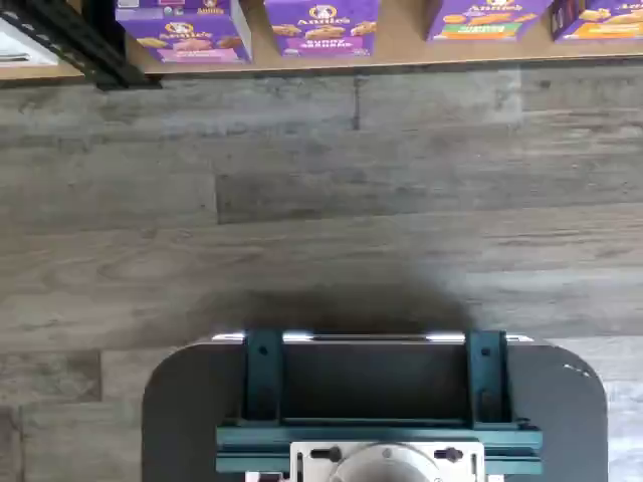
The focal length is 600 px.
Query: the depth at the surface at (221, 58) (m)?
Result: The scene depth at the surface at (221, 58) is 0.889 meters.
Query: What's the range from the camera to the surface at (629, 48) (m)?
Result: Relative to the camera, the surface at (629, 48) sits at a depth of 0.927 meters.
Query: How far is the surface at (245, 204) from where the picture was taken (m)?
Result: From the viewpoint of this photo, the surface at (245, 204) is 0.992 meters away.
Query: I'd like the distance from the camera to the surface at (499, 456). (Unit: m)
Result: The surface at (499, 456) sits 0.547 meters from the camera.
Query: Where along the depth axis is the surface at (318, 416), counting from the camera (m)?
Result: In this image, the depth of the surface at (318, 416) is roughly 0.636 meters.
Query: Is the gap between the camera and the surface at (115, 423) smaller than 2 meters? Answer yes or no.
Result: Yes.
Query: Determine the distance from the surface at (221, 58) to the surface at (245, 204). (Unit: m)
Result: The real-world distance between the surface at (221, 58) and the surface at (245, 204) is approximately 0.229 meters.
